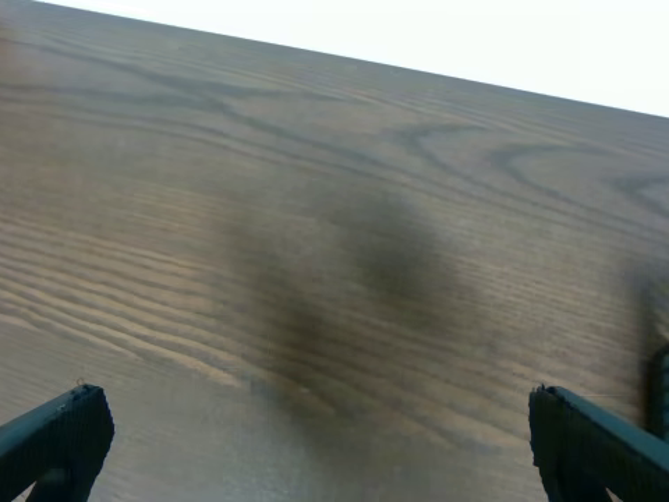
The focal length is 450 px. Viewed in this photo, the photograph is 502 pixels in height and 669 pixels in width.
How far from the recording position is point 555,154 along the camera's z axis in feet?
1.382

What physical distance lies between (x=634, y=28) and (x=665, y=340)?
0.254 metres

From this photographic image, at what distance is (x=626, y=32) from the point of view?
1.265 ft

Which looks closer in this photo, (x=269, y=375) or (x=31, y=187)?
(x=269, y=375)

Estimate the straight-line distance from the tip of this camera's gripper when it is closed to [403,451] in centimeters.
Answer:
21.4

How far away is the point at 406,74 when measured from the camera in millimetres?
465

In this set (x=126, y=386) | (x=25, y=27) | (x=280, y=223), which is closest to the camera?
(x=126, y=386)

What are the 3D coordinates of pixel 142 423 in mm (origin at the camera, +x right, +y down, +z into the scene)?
(-121, 109, 279)

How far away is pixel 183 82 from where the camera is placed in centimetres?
44.2

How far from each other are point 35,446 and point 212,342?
0.240 m

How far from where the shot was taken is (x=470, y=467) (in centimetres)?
28.1

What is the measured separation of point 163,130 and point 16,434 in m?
0.380

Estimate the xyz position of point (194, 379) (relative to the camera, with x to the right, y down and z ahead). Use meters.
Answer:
(-0.093, 0.085, 0.296)

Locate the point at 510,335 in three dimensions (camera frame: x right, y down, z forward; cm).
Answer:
(12.6, 6.0, 32.8)

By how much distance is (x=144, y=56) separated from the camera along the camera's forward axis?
45.9 centimetres

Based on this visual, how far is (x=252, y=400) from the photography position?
29.2 centimetres

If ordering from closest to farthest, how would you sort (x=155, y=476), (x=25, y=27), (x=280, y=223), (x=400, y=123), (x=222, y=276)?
(x=155, y=476)
(x=222, y=276)
(x=280, y=223)
(x=400, y=123)
(x=25, y=27)

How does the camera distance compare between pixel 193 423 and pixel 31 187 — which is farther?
pixel 31 187

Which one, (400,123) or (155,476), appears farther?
(400,123)

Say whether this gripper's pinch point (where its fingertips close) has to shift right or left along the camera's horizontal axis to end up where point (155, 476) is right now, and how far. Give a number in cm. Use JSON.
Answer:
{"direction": "left", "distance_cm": 10.3}

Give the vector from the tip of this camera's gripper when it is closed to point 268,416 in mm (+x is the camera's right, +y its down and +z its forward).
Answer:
(-38, 72, 193)

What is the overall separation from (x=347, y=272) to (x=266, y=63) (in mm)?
253

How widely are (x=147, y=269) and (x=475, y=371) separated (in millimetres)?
248

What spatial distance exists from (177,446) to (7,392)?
11.9cm

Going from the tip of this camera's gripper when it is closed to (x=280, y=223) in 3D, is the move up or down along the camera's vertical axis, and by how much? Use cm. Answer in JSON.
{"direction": "up", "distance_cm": 5.6}

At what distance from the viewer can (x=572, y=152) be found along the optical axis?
1.389 feet

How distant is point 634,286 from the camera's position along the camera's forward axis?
1.165 ft
